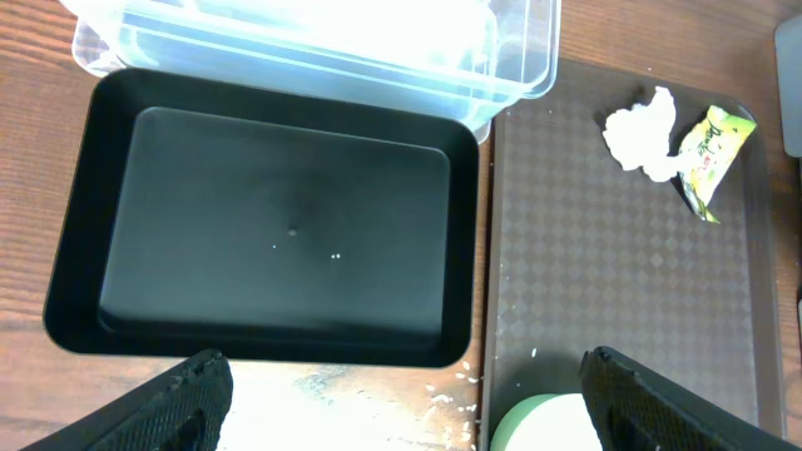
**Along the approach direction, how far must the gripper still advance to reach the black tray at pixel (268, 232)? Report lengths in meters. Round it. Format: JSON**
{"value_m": 0.20}

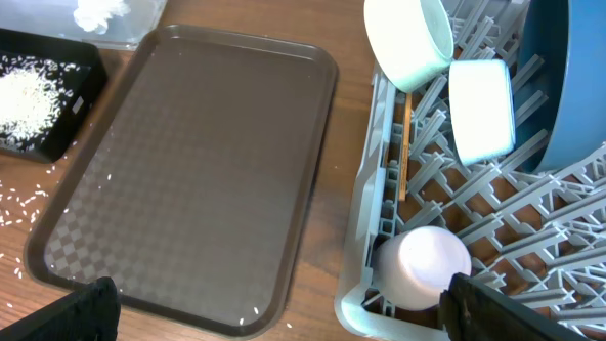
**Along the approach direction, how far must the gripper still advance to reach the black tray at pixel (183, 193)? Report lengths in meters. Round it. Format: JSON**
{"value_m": 0.29}

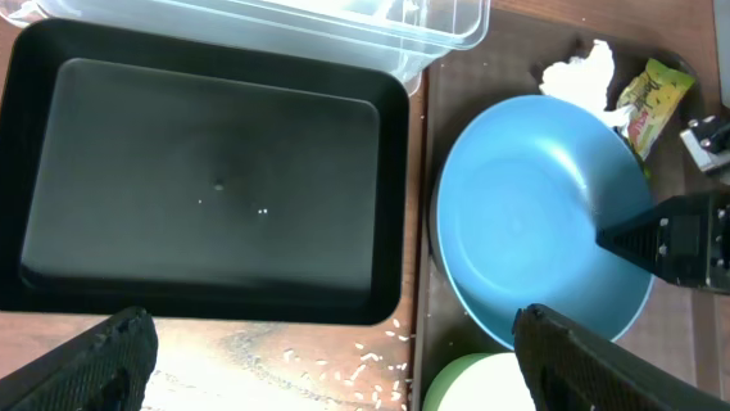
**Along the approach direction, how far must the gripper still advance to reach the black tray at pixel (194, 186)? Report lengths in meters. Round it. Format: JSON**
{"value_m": 0.20}

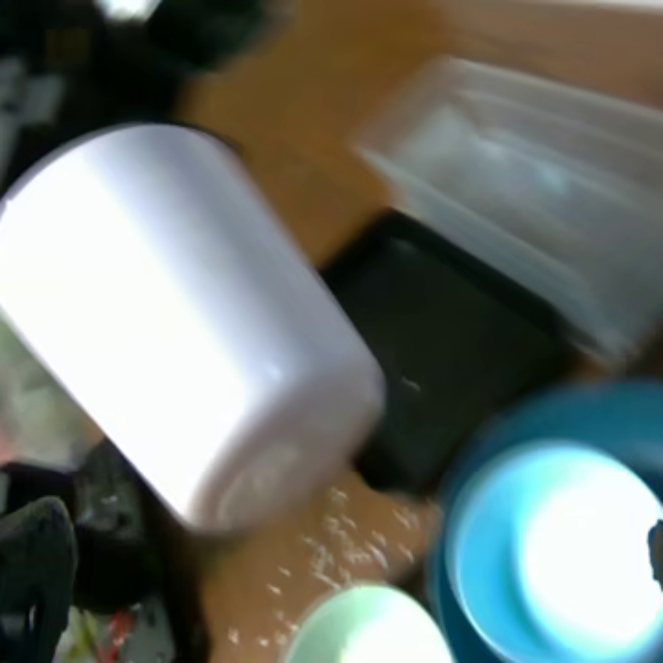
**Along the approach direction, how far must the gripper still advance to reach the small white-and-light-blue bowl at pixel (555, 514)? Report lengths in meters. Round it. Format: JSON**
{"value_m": 0.22}

